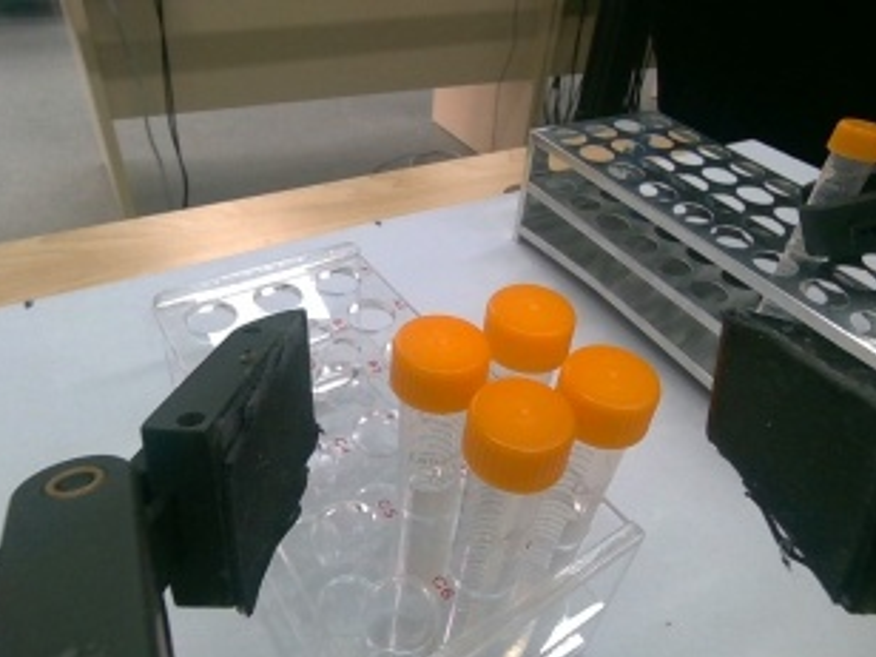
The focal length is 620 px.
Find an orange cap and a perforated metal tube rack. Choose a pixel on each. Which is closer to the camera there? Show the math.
Orange cap: at (610, 391), depth ~ 12.3 cm
Perforated metal tube rack: at (655, 211), depth ~ 29.4 cm
Compare the depths: 12.3 < 29.4
Closer to the camera: orange cap
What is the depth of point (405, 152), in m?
2.180
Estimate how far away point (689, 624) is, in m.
0.214
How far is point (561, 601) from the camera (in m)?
0.144
